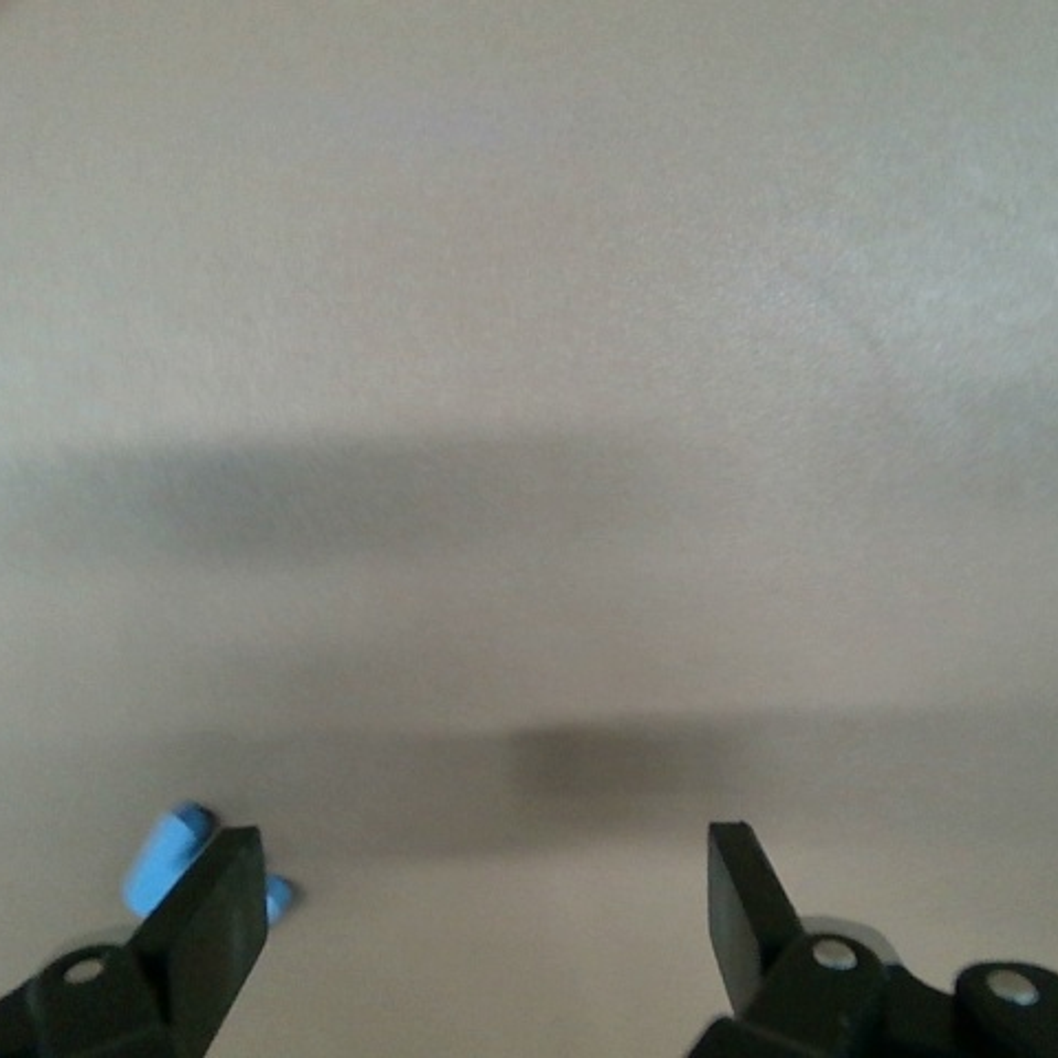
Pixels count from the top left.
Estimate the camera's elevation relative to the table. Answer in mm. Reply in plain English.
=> The camera is 205 mm above the table.
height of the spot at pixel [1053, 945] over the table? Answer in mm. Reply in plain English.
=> Measured up from the table, the spot at pixel [1053, 945] is at 0 mm.
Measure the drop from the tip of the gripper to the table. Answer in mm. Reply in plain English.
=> To bring its tips level with the table, the hand must descend 54 mm.
